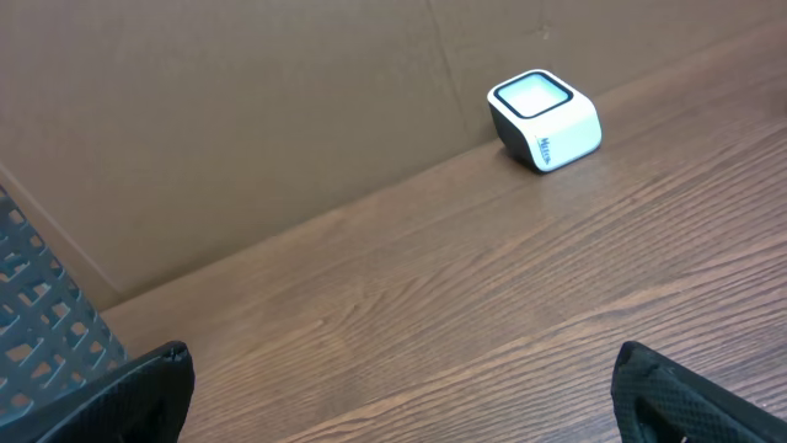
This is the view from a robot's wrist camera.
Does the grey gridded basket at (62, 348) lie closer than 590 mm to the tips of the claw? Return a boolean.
true
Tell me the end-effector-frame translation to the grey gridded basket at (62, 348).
253 mm left, 147 mm down and 157 mm forward
